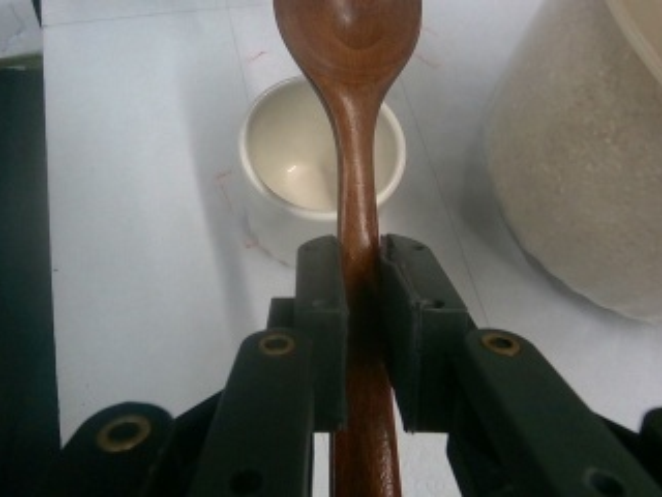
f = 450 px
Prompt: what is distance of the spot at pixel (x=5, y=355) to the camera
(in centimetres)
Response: 26.0 centimetres

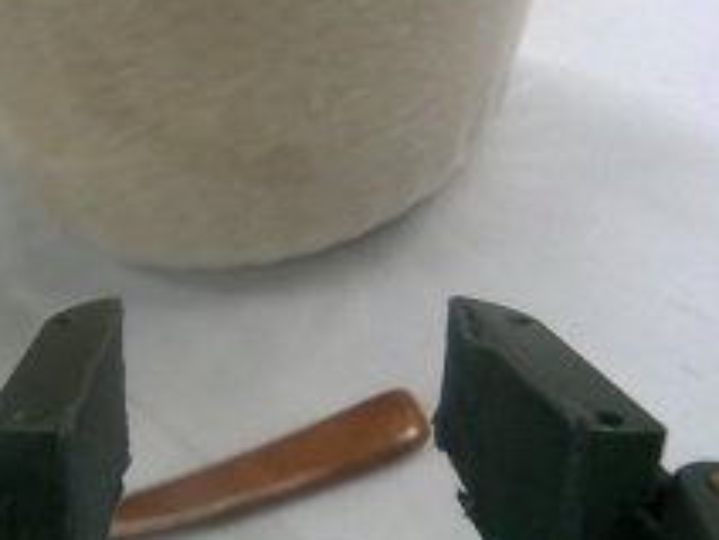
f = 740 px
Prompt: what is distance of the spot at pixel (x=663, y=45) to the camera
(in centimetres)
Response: 27.9 centimetres

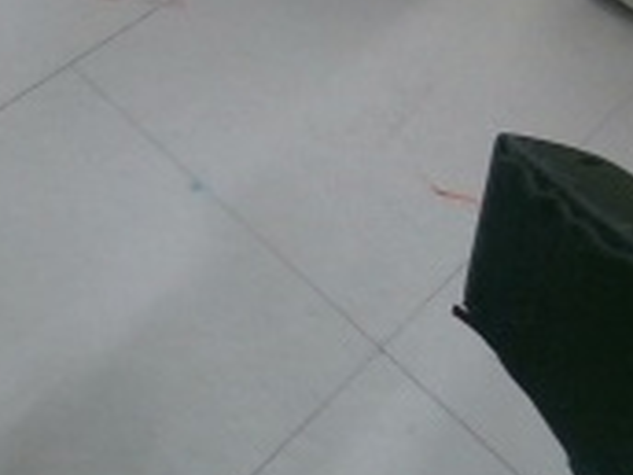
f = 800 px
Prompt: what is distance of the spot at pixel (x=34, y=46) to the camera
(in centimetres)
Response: 17.8 centimetres

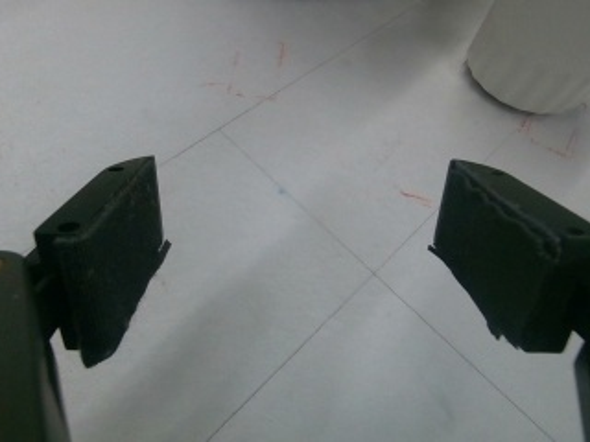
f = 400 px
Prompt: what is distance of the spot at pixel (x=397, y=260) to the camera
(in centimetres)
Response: 16.0 centimetres

